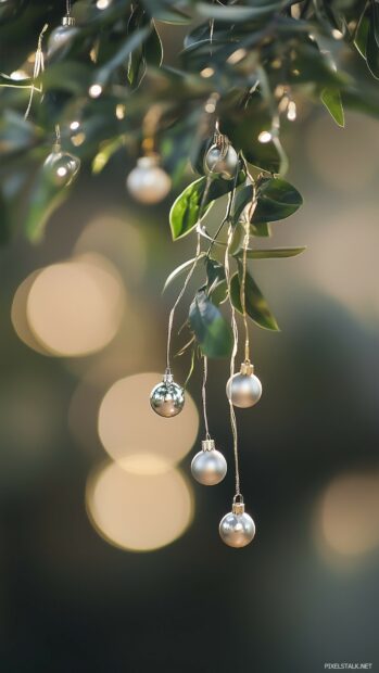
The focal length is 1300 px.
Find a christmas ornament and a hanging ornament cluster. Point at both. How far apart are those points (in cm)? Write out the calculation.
Christmas ornament: pixel (61, 165), depth ≈ 87.5 cm
Hanging ornament cluster: pixel (238, 381), depth ≈ 110.6 cm
Gap in the image plane ≈ 20.0 cm
Depth gap = 110.6 - 87.5 = 23.1 cm
Distance = √(gap in the image plane² + depth gap²) = √(20.0² + 23.1²) = 30.6 cm
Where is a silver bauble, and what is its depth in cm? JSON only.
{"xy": [149, 180], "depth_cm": 88.5}
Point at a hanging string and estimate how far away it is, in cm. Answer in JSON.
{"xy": [231, 364], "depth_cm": 106.7}
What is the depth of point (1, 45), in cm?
101.5
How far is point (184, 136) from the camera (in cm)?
84.2
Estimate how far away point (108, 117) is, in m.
0.802
